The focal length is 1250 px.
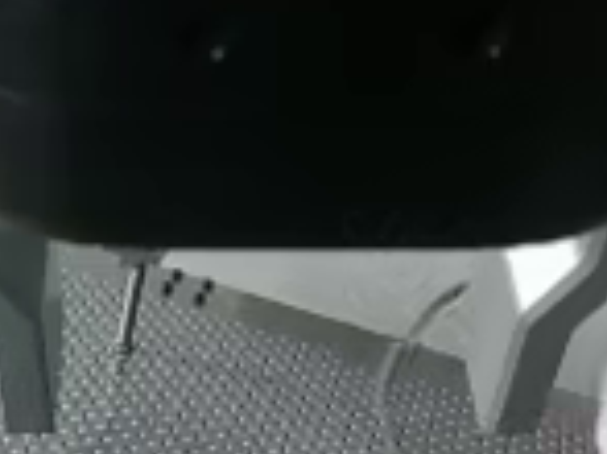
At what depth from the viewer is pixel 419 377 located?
3.447 ft

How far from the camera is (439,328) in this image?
45.09 inches

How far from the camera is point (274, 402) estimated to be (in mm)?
964

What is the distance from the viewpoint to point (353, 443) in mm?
935

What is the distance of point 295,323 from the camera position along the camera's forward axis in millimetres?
1086

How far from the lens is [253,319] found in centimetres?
107.8

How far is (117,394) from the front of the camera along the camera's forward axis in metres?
0.92

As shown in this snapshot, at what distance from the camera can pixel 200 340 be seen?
1020mm

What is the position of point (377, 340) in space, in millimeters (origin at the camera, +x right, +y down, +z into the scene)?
(65, 99, 1098)

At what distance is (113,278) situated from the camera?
108.1cm
